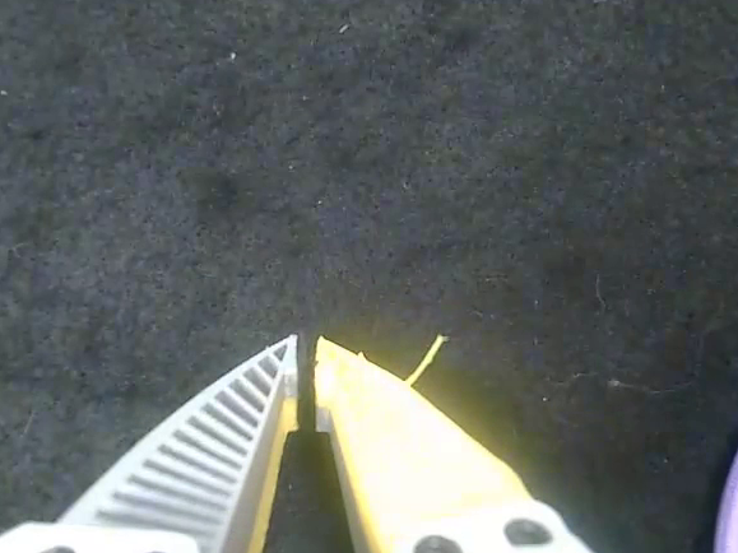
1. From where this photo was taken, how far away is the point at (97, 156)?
145 millimetres
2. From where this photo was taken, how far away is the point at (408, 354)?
141 millimetres
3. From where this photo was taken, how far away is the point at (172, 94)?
147 millimetres
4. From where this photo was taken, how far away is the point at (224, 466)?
91 millimetres
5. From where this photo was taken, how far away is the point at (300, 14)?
152 millimetres
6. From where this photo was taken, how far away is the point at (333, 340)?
140 millimetres
